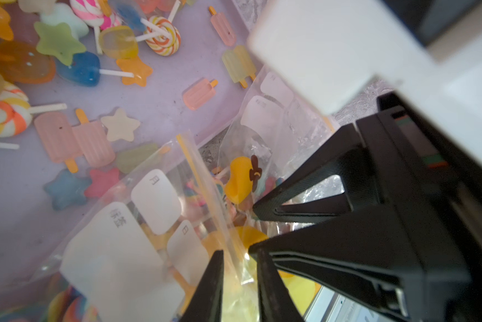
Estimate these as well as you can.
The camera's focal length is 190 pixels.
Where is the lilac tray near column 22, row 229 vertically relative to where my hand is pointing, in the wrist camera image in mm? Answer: Up by 7 mm
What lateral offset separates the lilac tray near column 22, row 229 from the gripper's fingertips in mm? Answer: Left by 119 mm
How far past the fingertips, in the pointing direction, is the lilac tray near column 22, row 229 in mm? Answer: 11 mm
